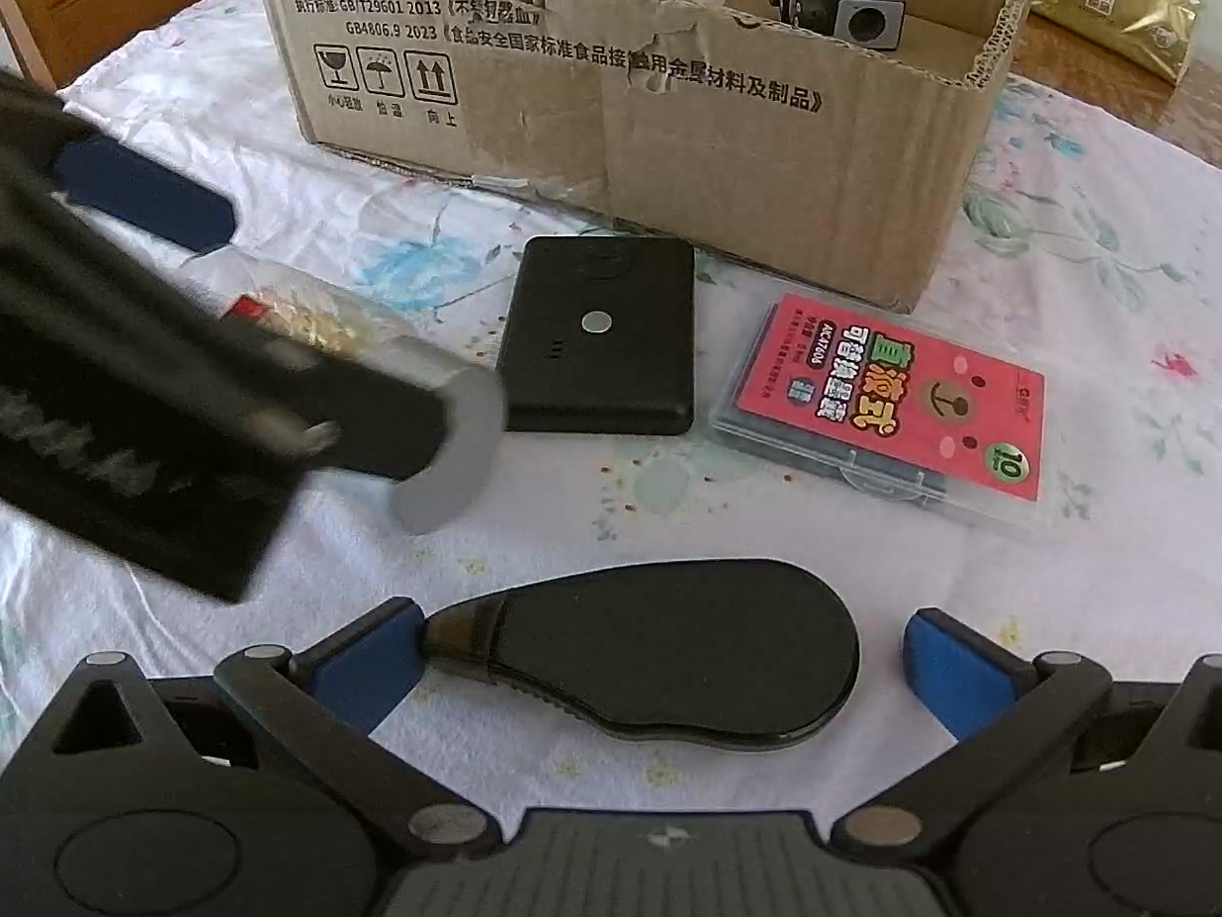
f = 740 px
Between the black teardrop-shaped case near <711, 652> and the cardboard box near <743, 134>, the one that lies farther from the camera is the cardboard box.
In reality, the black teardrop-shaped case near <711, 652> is 3.3 centimeters wide.
